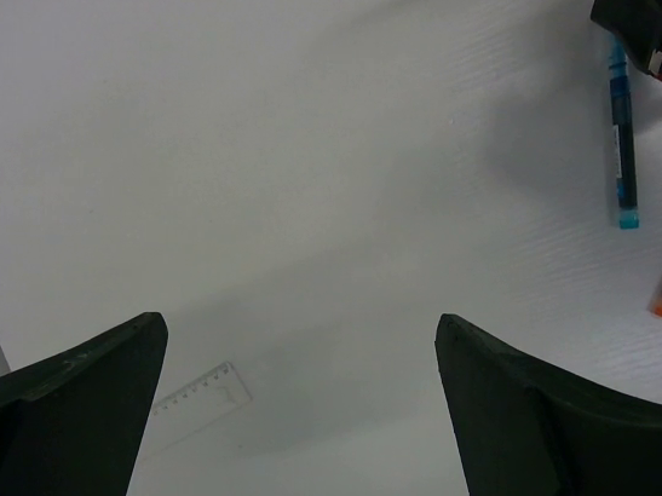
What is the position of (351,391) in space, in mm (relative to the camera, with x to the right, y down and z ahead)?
(14, 97, 317)

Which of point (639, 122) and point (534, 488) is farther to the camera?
point (639, 122)

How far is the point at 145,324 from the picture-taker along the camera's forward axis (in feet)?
0.433

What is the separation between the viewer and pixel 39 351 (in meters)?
0.367

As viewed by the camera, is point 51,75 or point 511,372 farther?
point 51,75

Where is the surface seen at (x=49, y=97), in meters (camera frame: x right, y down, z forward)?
(-0.211, -0.113, 0.350)

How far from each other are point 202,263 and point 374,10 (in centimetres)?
20.0

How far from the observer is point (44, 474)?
81mm

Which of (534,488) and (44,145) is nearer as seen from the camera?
(534,488)

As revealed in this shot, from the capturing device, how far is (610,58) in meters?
0.274

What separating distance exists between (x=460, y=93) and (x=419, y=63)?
31 millimetres

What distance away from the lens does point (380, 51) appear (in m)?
0.299

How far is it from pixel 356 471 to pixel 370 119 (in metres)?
0.236

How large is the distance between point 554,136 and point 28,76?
37.1 centimetres

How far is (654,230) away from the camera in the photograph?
27.4 centimetres

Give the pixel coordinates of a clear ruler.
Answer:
[202,397]

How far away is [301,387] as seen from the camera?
0.324 meters

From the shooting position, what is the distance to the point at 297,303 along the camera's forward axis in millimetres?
320
